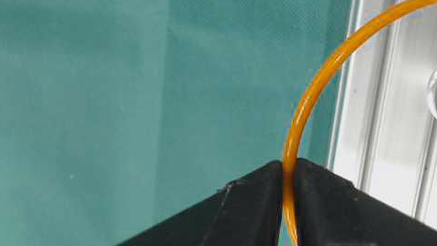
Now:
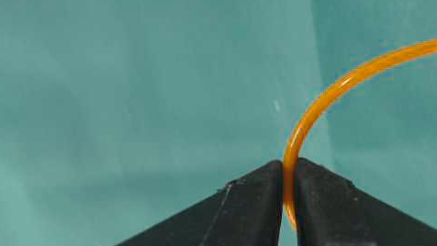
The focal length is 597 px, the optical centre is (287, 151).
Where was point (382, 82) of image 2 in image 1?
out of view
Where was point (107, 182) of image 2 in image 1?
out of view
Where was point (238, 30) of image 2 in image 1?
out of view
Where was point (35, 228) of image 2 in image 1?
out of view
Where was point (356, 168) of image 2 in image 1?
[190, 44]
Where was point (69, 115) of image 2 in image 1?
out of view
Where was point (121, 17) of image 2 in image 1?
out of view
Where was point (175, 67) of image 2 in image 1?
out of view
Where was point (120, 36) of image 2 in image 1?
out of view
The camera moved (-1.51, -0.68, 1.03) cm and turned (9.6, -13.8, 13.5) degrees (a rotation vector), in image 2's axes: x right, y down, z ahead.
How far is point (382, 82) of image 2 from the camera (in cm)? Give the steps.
Match in image 1: out of view, so can't triangulate
Estimated depth ≈ 27.9 cm
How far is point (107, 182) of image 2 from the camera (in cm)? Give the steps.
Match in image 1: out of view, so can't triangulate
Estimated depth ≈ 30.6 cm
